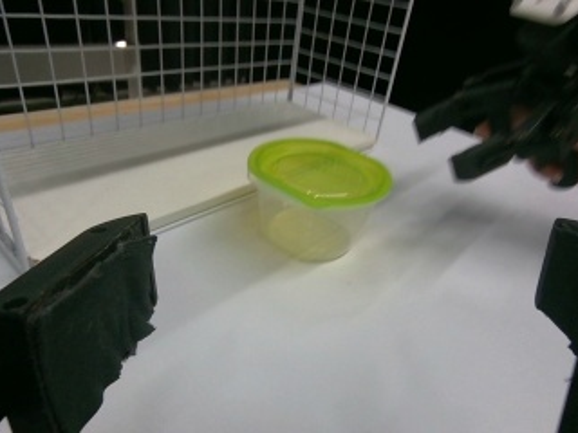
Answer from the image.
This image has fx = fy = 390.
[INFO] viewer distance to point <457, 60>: 753 millimetres.
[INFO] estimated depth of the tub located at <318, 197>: 253 millimetres.
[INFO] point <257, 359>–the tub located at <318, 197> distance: 105 millimetres.
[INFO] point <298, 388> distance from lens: 205 millimetres.
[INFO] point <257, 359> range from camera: 216 millimetres.
